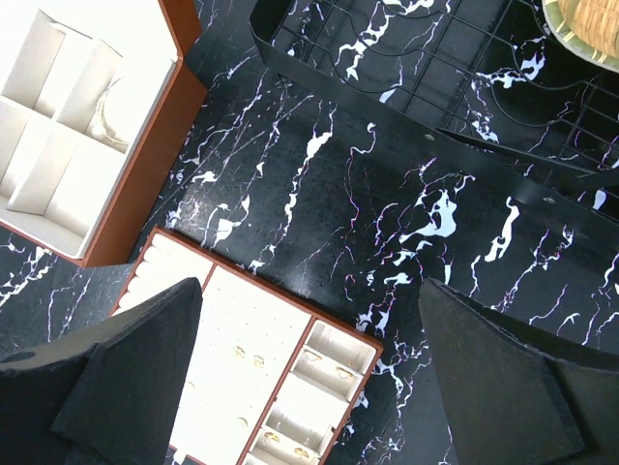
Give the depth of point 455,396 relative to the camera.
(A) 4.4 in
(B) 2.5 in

(A) 4.4 in

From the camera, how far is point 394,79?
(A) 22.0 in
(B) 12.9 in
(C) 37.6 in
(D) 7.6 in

(B) 12.9 in

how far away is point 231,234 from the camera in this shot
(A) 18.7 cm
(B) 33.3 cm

(B) 33.3 cm

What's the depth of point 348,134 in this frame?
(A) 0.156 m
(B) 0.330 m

(B) 0.330 m

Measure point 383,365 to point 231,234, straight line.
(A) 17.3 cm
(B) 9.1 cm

(A) 17.3 cm

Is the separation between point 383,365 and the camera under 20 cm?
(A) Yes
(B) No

(B) No

